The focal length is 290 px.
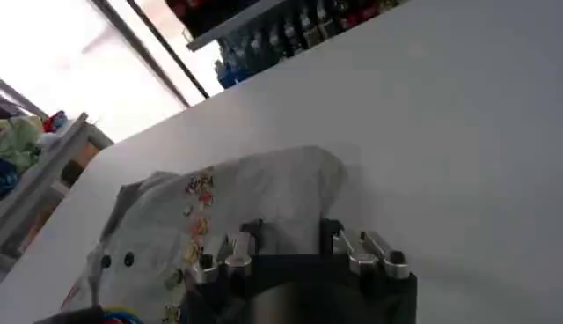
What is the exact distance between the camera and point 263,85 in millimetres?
445

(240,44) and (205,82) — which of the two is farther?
(205,82)

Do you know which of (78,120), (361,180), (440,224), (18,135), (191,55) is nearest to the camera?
(440,224)

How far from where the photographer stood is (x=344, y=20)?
109.6cm

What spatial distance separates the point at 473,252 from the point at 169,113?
2.507m

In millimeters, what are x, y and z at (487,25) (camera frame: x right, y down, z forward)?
(202, -141, 287)

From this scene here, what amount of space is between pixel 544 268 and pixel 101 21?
238.5 cm

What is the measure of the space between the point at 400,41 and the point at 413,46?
2.4 cm

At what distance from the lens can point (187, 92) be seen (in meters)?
2.186

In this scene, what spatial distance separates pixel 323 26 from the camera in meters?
1.113

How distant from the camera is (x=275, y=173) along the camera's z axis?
0.255 metres

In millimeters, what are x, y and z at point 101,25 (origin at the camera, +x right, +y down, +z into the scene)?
(-1202, -924, 1885)

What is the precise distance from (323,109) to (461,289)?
22.5 centimetres

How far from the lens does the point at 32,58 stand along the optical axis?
6.913 feet

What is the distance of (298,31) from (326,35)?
0.405ft

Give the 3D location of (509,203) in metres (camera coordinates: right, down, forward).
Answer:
(0.139, 0.023, 0.178)

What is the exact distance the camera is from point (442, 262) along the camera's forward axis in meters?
0.175

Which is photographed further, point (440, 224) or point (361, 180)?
point (361, 180)

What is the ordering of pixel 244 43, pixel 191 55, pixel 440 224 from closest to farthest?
pixel 440 224, pixel 244 43, pixel 191 55

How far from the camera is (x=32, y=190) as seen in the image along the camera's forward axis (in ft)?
2.855

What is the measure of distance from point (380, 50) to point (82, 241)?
48.3cm

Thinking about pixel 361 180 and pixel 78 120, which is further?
pixel 78 120

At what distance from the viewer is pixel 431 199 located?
204mm
